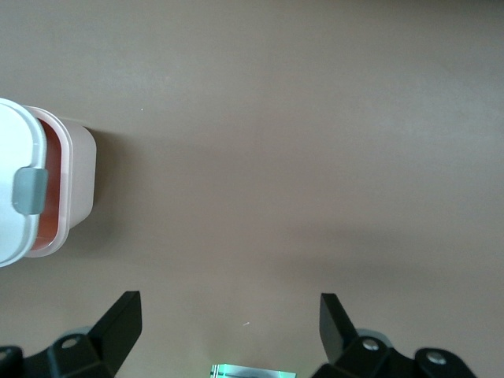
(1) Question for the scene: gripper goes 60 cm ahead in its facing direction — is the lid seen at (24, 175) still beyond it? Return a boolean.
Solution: False
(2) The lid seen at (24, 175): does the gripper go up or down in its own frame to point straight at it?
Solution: Up
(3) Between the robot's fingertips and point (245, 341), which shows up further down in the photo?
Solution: Point (245, 341)
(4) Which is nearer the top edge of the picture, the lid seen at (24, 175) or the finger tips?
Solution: The lid seen at (24, 175)
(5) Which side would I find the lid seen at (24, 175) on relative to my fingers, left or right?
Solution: Left
